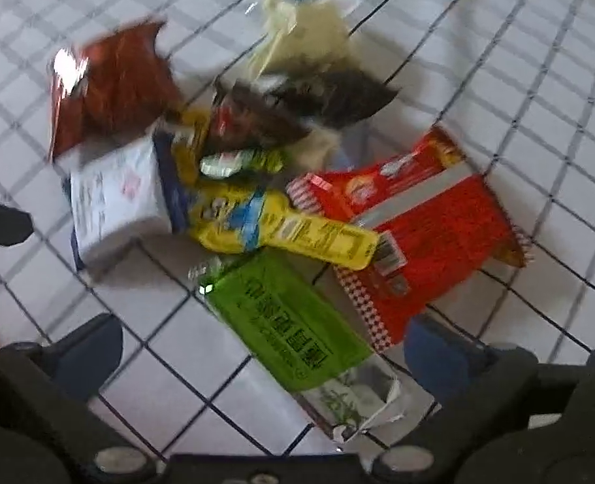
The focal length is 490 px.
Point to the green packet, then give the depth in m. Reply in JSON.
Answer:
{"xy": [283, 324], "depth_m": 0.238}

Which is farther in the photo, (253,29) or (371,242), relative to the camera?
(253,29)

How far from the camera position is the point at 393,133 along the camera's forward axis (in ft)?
1.007

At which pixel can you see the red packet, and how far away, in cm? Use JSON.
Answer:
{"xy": [420, 226], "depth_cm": 24.4}

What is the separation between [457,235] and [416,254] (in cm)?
2.5

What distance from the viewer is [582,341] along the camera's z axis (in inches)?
10.05

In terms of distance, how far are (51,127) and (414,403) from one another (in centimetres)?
29.5

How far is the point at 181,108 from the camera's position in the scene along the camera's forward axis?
0.284 m

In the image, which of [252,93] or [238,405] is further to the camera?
[252,93]

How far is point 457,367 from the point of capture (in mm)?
103

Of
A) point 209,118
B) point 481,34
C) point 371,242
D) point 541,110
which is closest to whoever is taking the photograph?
point 371,242

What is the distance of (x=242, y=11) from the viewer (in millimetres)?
354

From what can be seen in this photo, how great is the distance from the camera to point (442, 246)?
242 mm

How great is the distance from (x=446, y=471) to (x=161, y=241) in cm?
24.0

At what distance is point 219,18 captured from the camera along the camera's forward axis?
1.147ft

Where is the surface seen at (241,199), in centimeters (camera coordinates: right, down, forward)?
(-3.1, -2.3, 26.9)

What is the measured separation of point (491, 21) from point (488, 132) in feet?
0.414

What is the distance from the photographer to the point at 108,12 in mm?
354

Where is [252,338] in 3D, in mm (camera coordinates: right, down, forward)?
(-22, 48, 237)
